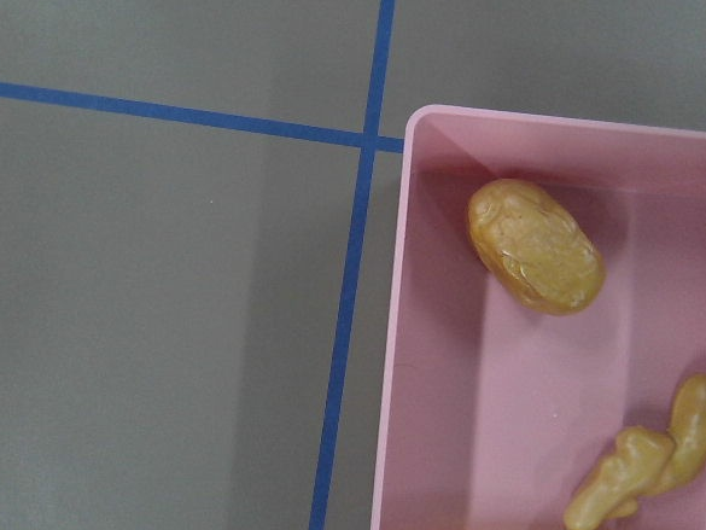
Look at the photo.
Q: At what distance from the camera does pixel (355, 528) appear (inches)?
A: 14.6
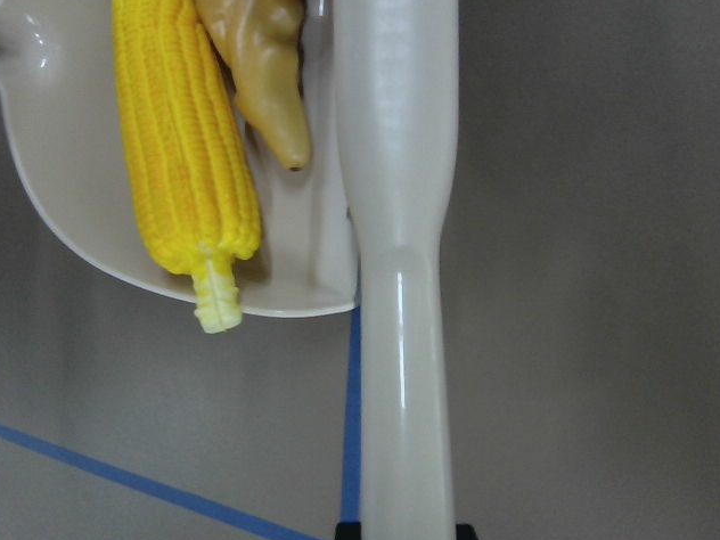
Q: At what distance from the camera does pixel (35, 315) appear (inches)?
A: 14.0
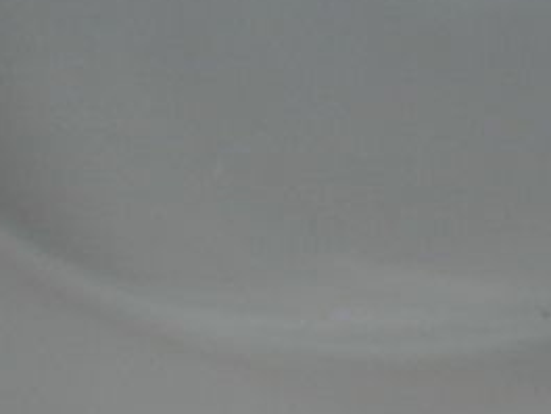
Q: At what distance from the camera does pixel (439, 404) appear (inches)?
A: 6.2
